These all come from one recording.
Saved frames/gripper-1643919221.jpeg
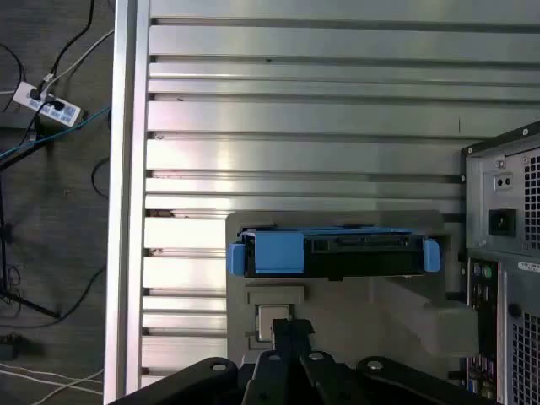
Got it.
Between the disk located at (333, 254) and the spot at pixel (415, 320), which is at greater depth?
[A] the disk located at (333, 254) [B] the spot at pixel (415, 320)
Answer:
B
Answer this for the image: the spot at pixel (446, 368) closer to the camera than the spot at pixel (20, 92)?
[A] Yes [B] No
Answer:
A
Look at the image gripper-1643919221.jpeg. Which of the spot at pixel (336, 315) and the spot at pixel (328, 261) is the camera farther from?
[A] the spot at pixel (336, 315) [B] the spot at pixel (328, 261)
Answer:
A
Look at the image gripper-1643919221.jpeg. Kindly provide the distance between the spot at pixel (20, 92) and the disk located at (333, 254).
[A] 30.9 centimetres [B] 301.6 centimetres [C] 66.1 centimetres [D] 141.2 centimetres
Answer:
D
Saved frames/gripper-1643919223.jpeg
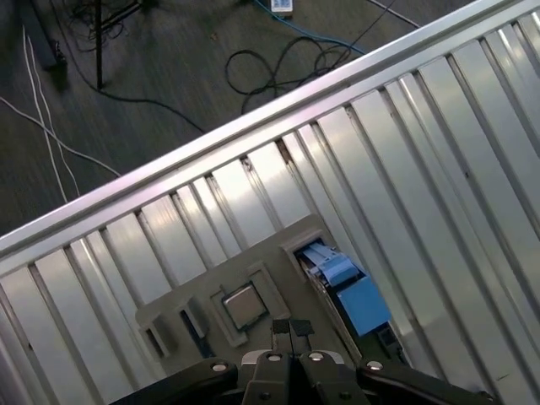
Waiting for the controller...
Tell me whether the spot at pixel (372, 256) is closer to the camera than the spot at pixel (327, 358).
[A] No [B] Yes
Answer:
A
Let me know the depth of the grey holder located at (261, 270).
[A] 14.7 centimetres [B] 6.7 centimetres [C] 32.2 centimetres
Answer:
C
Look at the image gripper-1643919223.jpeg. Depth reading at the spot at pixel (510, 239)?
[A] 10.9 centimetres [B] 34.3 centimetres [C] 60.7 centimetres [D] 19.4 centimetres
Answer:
B
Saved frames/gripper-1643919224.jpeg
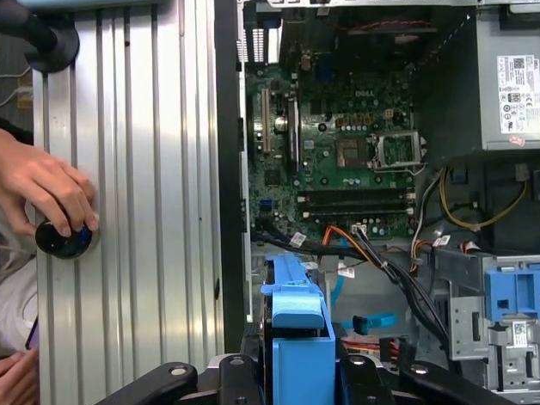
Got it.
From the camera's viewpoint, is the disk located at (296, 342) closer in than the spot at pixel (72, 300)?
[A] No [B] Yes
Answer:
B
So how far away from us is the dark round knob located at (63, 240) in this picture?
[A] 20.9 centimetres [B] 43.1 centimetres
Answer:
B
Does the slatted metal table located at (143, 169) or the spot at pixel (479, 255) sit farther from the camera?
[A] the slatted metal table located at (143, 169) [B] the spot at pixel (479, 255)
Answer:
A
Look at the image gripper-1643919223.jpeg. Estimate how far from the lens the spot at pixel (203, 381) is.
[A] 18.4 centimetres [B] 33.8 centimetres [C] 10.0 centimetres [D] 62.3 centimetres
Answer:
C
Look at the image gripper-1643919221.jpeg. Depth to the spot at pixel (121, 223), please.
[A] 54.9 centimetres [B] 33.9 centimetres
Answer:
B
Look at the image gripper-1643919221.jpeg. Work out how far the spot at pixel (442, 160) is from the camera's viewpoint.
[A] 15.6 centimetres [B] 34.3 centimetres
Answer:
B
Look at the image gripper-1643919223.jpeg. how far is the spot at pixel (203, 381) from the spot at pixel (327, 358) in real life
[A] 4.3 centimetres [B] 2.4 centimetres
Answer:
A
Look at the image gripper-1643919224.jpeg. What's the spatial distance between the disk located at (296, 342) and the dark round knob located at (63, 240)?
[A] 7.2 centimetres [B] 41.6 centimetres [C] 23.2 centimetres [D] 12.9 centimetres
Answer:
B
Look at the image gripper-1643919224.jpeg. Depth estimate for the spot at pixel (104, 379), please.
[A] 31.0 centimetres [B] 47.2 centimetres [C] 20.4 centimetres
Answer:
B
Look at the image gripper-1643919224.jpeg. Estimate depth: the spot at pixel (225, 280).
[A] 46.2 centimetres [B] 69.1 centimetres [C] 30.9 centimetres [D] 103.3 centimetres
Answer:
C
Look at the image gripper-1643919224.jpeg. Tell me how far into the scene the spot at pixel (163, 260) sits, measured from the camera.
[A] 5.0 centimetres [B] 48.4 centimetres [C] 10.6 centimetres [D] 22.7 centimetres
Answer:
B
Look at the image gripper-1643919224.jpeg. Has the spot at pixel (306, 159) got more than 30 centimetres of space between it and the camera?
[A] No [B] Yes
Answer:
B
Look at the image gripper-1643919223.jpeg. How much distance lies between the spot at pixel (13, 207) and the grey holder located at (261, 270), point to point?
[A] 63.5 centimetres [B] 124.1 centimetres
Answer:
B
